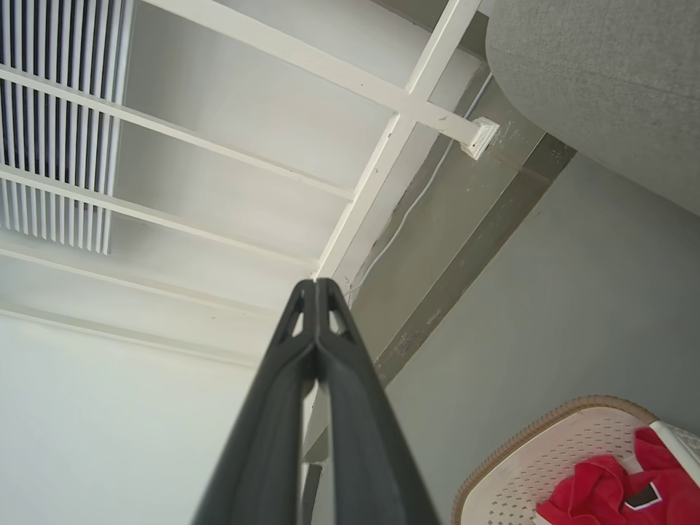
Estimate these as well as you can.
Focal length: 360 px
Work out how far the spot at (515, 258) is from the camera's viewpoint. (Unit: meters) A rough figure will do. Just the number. 0.66
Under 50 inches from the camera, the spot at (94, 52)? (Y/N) Y.
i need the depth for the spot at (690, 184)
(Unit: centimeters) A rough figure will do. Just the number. 22
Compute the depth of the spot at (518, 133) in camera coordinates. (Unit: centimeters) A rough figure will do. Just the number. 63
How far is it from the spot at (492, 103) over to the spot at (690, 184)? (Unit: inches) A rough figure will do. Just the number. 23
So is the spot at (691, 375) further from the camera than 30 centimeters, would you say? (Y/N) Y.
